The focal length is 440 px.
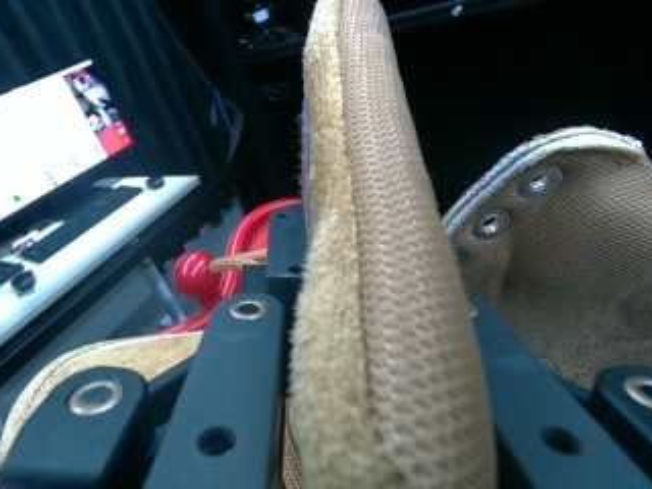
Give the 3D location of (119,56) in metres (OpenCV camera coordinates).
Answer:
(-0.988, -0.900, 2.033)

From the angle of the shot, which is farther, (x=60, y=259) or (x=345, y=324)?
(x=60, y=259)

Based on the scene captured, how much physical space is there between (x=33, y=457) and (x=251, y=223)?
0.301 m

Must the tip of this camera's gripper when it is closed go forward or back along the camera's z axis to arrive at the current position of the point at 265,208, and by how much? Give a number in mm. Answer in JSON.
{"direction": "forward", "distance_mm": 253}

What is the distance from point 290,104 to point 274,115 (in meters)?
0.079

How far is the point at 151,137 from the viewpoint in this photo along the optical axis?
2.221 m

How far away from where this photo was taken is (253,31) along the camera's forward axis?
1322mm

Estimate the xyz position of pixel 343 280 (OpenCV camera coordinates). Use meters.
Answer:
(0.002, 0.005, 0.065)

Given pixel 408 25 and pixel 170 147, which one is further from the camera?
pixel 170 147

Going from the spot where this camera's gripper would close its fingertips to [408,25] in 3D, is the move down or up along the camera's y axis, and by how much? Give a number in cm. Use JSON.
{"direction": "up", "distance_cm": 51.5}

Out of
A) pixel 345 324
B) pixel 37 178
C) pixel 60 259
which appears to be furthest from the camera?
pixel 37 178

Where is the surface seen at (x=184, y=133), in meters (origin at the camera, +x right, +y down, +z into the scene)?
(-0.784, -0.613, 2.388)

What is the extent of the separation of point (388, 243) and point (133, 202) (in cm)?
154.3

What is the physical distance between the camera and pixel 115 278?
1.155m

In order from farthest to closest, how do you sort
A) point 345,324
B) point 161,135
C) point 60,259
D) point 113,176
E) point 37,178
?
point 161,135, point 113,176, point 37,178, point 60,259, point 345,324

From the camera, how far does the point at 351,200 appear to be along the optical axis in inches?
2.82

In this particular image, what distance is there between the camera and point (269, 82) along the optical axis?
140.0 cm

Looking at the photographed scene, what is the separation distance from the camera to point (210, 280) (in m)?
0.269

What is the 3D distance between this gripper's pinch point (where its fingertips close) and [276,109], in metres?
1.423

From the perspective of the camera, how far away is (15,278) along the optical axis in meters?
1.172

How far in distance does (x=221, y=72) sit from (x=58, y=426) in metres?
1.421

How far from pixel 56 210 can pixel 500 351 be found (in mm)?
1806

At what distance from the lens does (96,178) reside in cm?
168.0

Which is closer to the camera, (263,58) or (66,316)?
(66,316)

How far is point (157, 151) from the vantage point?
7.418 feet

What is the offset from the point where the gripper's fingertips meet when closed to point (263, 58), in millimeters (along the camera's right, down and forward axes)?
(-185, -555, 1207)

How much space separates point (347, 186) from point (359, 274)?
0.056 ft
